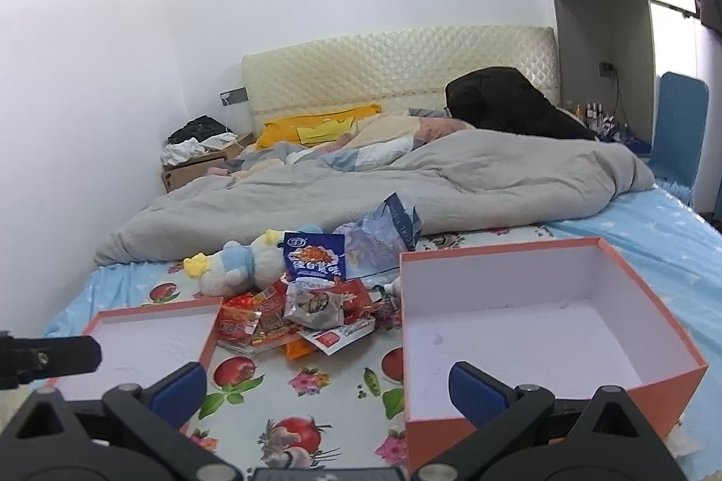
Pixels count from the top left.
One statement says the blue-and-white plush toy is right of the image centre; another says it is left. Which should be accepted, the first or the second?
The second
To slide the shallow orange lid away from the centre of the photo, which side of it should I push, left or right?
Right
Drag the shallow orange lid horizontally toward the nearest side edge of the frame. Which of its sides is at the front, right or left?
Left
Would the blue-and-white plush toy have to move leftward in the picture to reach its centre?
No
